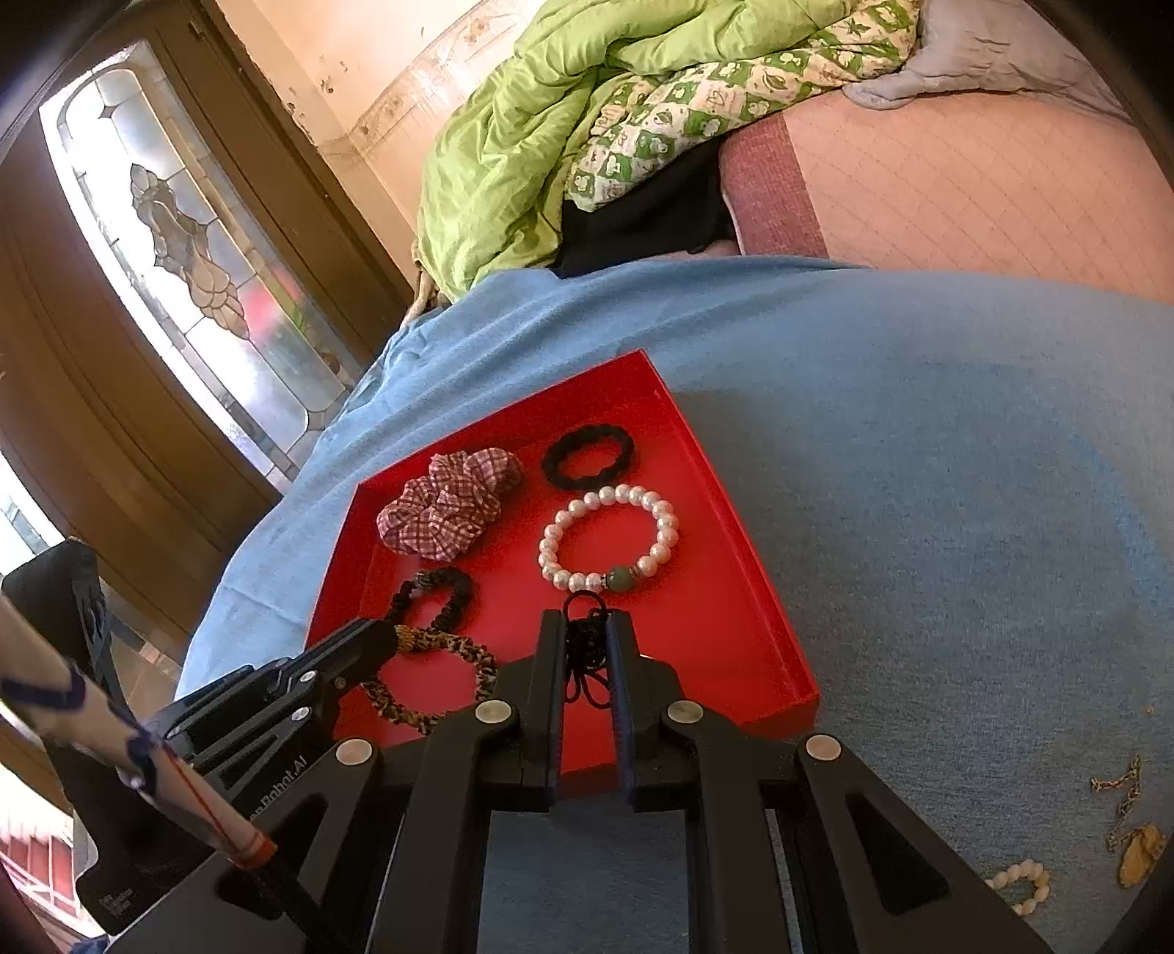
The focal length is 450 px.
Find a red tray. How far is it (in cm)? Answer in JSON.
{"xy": [711, 614], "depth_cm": 17.3}
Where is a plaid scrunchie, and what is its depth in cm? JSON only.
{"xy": [442, 511], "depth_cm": 25.9}
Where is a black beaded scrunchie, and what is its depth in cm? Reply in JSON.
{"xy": [596, 432], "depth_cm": 27.8}
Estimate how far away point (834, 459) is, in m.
0.20
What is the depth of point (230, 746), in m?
0.09
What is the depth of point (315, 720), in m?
0.10
